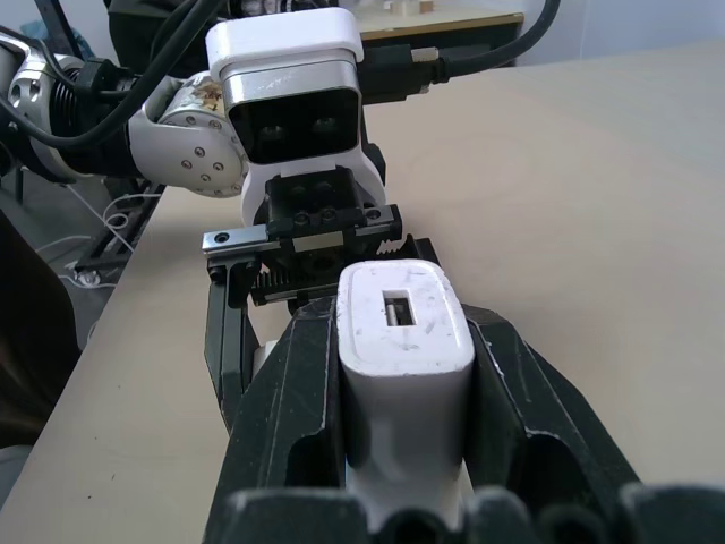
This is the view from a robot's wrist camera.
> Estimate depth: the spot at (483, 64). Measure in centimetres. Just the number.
15.4
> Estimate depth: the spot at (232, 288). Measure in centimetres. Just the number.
16.1
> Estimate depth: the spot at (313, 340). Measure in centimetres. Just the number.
7.3
